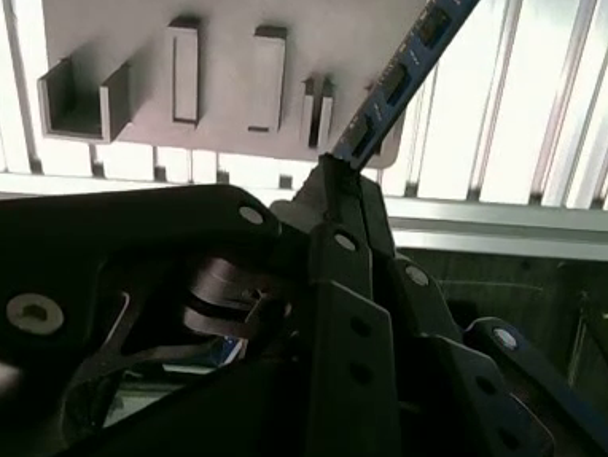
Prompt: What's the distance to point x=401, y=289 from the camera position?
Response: 0.123 m

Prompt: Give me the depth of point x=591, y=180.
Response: 0.393 m

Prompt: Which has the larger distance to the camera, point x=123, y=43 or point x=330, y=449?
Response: point x=123, y=43

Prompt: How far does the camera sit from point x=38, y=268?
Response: 0.081 m

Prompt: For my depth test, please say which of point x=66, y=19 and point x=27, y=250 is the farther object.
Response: point x=66, y=19

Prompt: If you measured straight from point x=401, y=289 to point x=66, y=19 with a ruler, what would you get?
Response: 0.298 m

